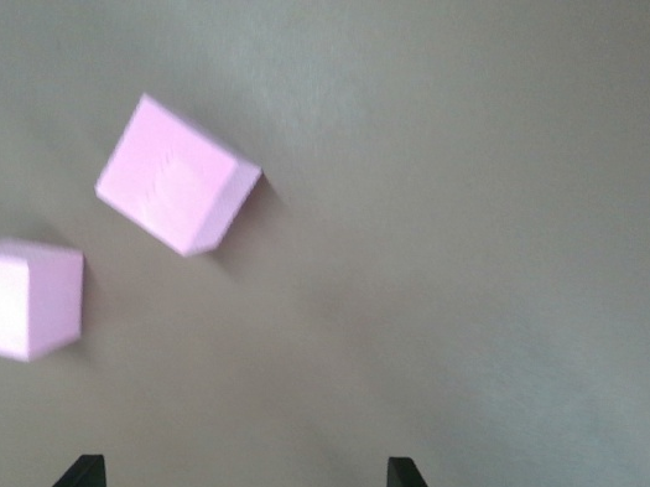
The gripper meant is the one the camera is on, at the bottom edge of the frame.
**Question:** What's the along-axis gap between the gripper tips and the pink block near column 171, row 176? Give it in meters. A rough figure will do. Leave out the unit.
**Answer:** 0.11

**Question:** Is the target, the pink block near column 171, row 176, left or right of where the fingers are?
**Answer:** left

